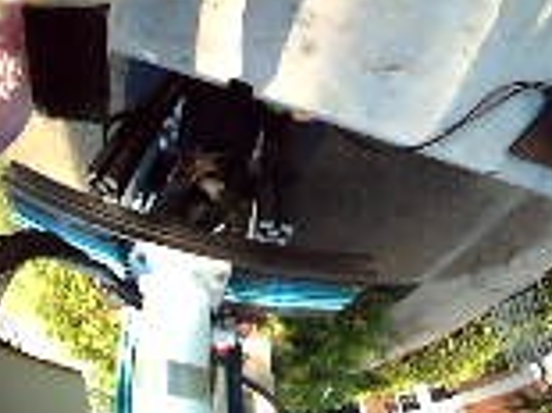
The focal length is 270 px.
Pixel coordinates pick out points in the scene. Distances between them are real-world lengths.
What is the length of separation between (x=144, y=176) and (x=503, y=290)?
4.31 m

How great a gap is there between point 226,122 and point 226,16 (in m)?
0.32

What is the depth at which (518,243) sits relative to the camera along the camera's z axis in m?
1.89

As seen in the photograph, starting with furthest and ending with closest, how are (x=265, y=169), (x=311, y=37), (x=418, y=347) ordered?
(x=418, y=347), (x=265, y=169), (x=311, y=37)

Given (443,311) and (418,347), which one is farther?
(418,347)

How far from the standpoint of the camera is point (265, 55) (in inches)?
13.31

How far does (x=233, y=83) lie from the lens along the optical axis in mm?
395

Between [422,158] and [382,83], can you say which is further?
[422,158]

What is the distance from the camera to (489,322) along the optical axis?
11.993 feet

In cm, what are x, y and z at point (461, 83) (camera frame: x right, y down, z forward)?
(30.1, -19.3, 33.7)

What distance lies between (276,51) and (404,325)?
3845 millimetres

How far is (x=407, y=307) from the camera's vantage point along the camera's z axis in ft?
8.89

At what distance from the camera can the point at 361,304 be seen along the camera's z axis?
2.25 metres

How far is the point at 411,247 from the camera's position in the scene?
5.643 feet

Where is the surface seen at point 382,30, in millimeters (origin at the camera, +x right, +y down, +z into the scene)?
(135, -235, 288)

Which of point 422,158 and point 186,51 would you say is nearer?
point 186,51

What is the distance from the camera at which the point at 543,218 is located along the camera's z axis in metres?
1.62

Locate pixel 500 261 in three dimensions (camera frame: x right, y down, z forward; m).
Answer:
(2.154, 0.720, 2.133)

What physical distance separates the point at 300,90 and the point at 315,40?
3.24 inches

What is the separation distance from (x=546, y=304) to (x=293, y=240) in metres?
4.37

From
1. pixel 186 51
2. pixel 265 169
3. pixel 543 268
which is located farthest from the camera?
pixel 543 268

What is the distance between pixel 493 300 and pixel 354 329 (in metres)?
2.83

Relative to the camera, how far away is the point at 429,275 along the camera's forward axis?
2.11 metres
